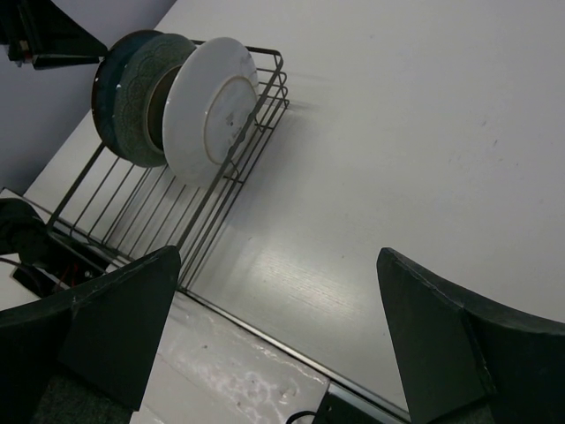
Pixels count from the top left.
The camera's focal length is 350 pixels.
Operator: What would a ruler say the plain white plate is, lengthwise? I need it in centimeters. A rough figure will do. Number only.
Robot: 20
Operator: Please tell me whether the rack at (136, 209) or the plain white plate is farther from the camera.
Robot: rack
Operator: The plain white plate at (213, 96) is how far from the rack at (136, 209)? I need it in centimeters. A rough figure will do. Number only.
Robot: 29
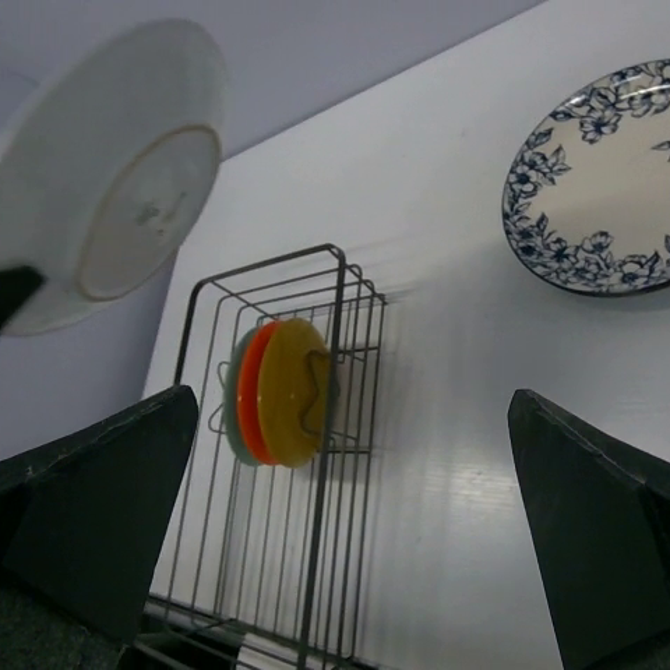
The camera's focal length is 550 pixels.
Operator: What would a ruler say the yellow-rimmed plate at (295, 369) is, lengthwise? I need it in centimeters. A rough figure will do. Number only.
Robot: 14
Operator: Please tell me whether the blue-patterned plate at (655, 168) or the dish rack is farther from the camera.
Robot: dish rack
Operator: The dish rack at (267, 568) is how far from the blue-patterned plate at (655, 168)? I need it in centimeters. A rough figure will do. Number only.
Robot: 54
